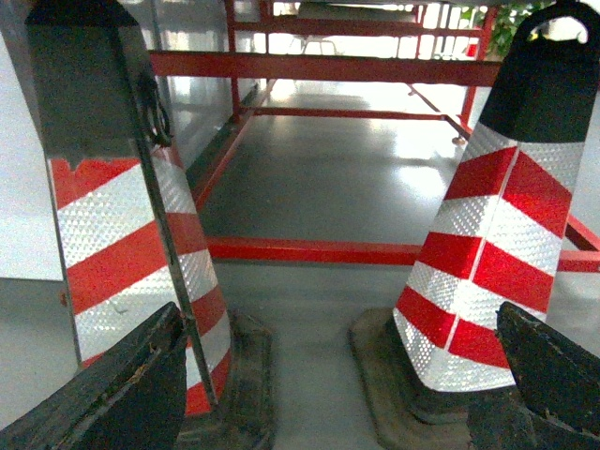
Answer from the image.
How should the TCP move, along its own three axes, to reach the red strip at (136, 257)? 213 mm left / 184 mm down / 301 mm forward.
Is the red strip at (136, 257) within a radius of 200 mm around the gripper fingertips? No.
